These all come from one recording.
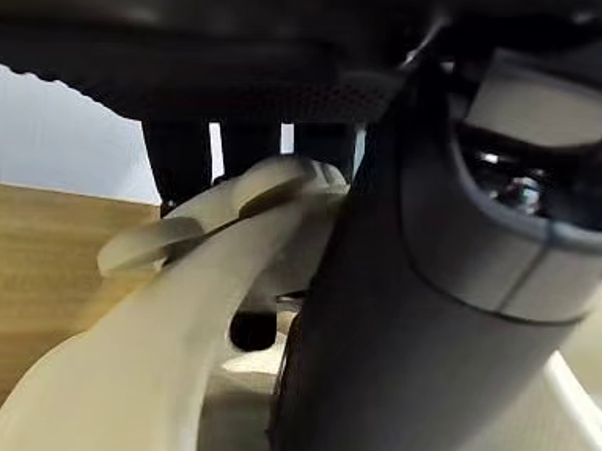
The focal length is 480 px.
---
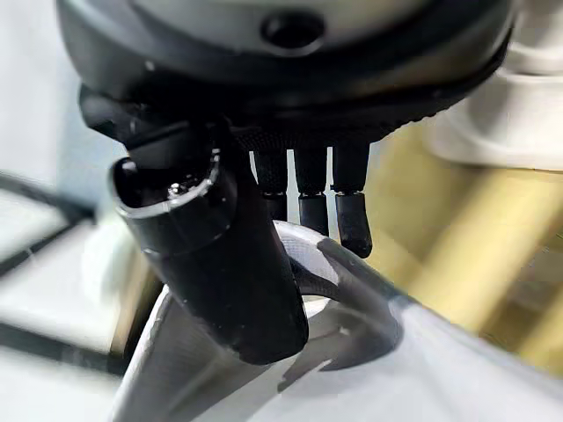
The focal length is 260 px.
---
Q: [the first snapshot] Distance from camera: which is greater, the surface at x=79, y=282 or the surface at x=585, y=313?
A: The surface at x=79, y=282
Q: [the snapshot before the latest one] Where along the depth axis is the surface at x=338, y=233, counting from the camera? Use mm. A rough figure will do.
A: 77 mm
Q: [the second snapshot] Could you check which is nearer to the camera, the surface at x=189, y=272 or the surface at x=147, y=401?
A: The surface at x=189, y=272
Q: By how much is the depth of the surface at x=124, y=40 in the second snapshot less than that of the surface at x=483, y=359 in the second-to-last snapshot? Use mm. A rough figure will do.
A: 28 mm
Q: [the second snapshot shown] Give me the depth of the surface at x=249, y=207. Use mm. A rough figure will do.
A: 63 mm
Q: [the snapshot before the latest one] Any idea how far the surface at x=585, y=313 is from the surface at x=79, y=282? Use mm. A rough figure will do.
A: 155 mm
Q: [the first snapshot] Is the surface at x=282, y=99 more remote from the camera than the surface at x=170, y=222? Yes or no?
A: No
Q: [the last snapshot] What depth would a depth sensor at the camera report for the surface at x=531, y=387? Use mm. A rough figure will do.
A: 66 mm
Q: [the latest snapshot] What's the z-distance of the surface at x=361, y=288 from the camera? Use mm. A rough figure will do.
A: 84 mm
